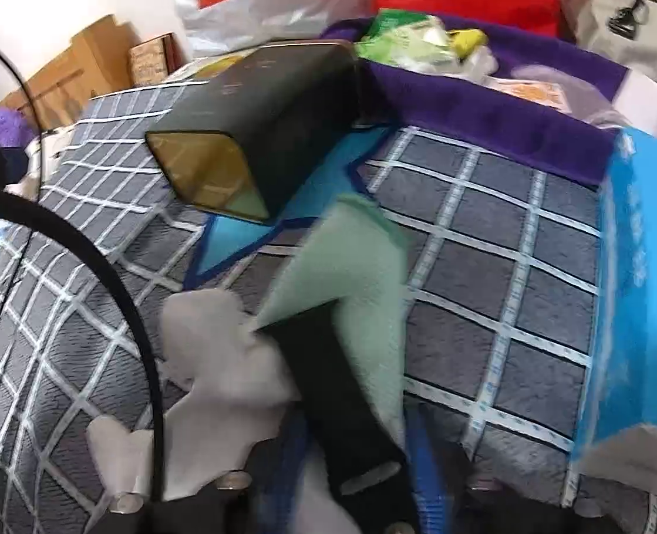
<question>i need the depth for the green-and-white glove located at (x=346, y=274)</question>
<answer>It's roughly 123 mm from the lens.</answer>
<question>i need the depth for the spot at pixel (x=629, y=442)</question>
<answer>It's roughly 60 mm from the lens.</answer>
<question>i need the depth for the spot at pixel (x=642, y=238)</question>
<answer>It's roughly 89 mm from the lens.</answer>
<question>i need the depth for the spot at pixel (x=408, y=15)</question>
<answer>It's roughly 277 mm from the lens.</answer>
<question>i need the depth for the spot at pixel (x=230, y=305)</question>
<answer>It's roughly 126 mm from the lens.</answer>
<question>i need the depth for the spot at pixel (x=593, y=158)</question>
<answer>It's roughly 157 mm from the lens.</answer>
